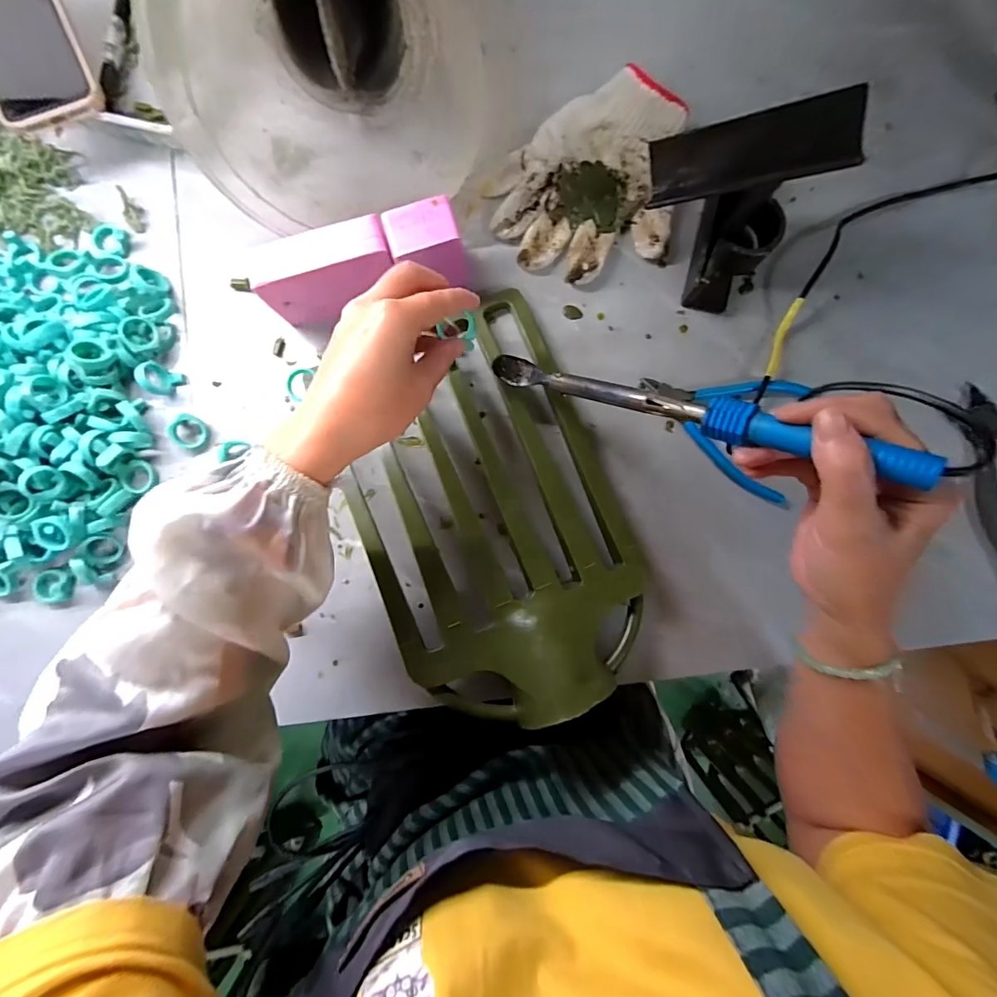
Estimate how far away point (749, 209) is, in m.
0.31
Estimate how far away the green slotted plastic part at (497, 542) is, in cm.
36.9
